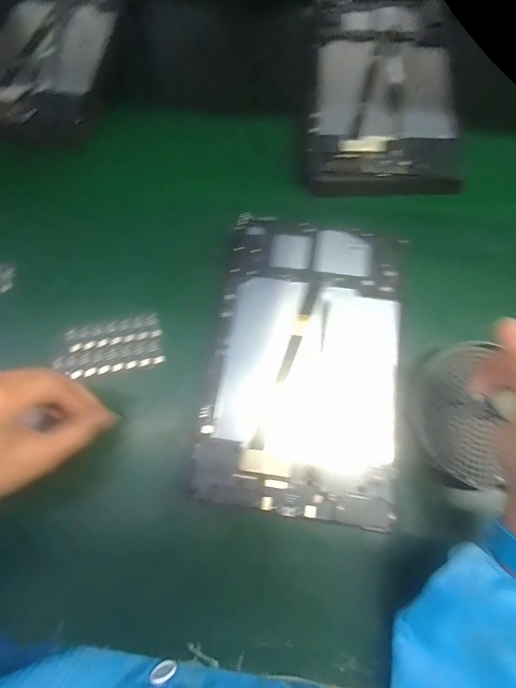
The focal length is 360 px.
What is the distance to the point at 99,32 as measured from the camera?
0.416 metres

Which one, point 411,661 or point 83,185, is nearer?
point 411,661

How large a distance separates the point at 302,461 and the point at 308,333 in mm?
100

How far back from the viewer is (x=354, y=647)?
0.249m

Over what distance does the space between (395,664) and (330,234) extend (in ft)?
1.046

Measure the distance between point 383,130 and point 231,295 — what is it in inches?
9.20

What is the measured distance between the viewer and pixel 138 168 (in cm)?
45.5

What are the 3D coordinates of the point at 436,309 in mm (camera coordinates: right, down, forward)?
(150, -29, 301)

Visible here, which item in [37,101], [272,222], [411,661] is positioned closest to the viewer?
[411,661]

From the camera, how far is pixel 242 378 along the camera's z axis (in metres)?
0.284

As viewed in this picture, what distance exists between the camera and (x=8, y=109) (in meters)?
0.384

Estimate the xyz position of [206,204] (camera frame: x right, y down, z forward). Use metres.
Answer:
(-0.074, -0.203, 0.526)

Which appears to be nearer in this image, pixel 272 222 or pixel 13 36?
pixel 272 222

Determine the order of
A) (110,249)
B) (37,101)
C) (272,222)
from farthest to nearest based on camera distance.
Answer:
(110,249)
(37,101)
(272,222)

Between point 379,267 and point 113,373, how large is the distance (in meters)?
0.246

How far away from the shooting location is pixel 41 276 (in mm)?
442

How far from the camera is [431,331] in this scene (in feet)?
0.968

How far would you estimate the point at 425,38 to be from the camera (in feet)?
1.294

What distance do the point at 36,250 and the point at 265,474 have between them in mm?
379

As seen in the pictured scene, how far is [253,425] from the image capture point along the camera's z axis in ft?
0.896

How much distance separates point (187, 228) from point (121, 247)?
0.097 meters

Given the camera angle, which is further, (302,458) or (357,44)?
(357,44)

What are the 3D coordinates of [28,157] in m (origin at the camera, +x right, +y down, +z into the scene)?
(-0.241, -0.196, 0.383)
